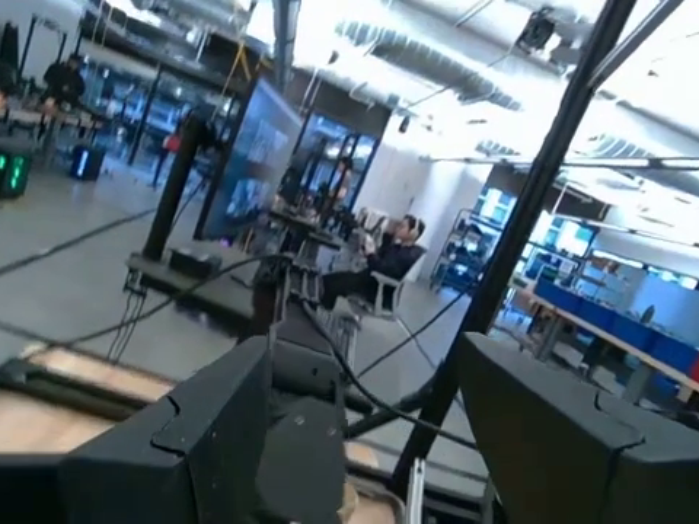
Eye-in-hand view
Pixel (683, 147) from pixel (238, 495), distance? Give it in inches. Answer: It comes to 214 inches.
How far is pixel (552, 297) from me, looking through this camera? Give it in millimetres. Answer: 4695 millimetres or so.
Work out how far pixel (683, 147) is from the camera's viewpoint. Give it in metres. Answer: Estimated at 4.47 metres.
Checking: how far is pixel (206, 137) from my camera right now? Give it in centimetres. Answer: I'd estimate 119 centimetres.
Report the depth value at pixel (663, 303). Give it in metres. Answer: Roughly 4.81 metres from the viewpoint.
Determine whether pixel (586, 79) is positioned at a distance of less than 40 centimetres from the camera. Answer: no
